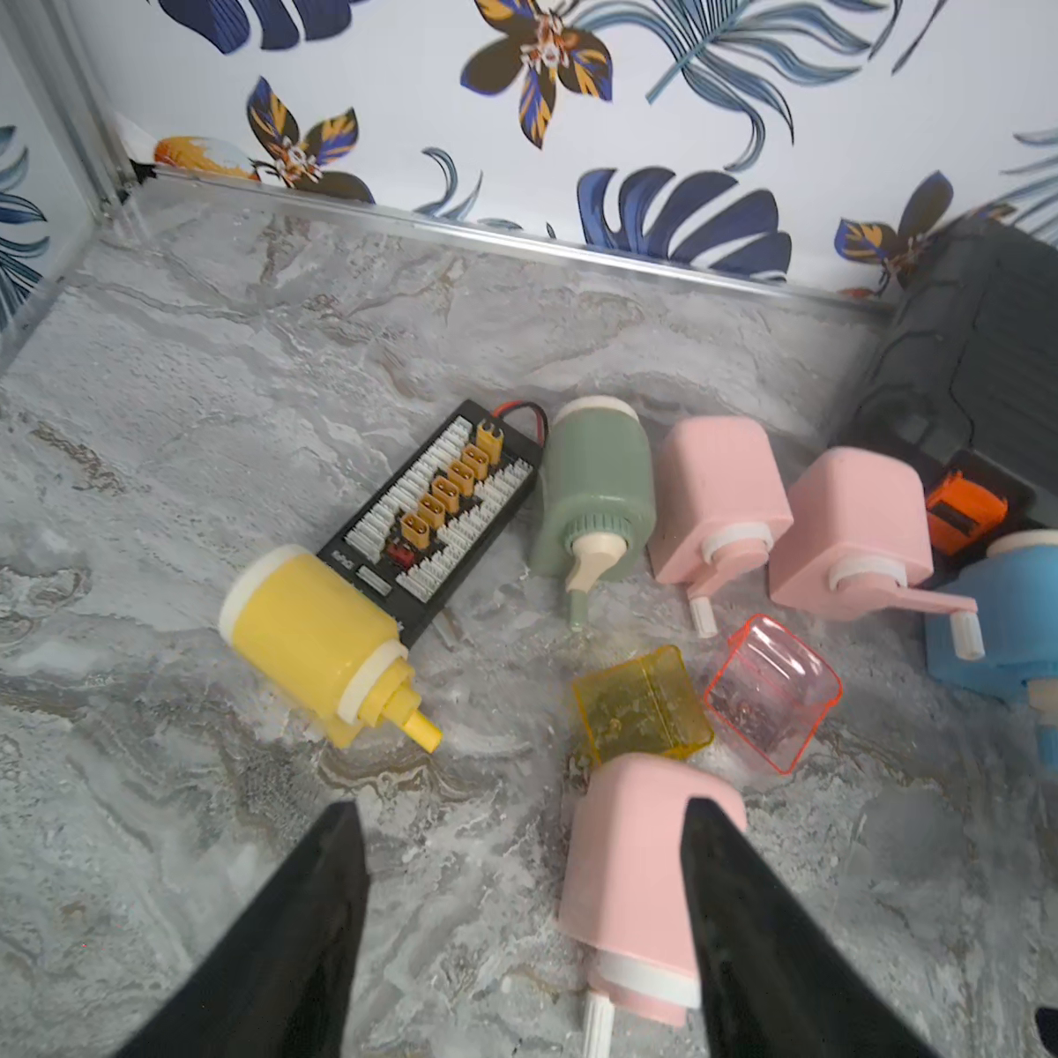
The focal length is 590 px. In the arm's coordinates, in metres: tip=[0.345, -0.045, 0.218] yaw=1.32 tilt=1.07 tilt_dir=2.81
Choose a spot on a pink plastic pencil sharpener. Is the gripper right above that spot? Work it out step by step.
Pink plastic pencil sharpener: pixel (636, 879)
Spot straight below the gripper: (454, 892)
Offset right in the picture ≈ 0.060 m
Offset up in the picture ≈ 0.001 m
Picture right, in the arm's axes = (cos(yaw), sin(yaw)) = (cos(1.32), sin(1.32)) = (0.248, 0.969)
Picture up, in the arm's axes = (-sin(yaw), cos(yaw)) = (-0.969, 0.248)
Move = offset right · picture right + offset up · picture up = 0.060 · (0.248, 0.969) + 0.001 · (-0.969, 0.248) = (0.014, 0.058) m
New position = tip + move = (0.345, -0.045) + (0.014, 0.058) = (0.359, 0.013) m
Length of the move = √(0.014² + 0.058²) = 0.060 m
Lined up (within 0.02 m)? 0.060 ≥ 0.02, so no
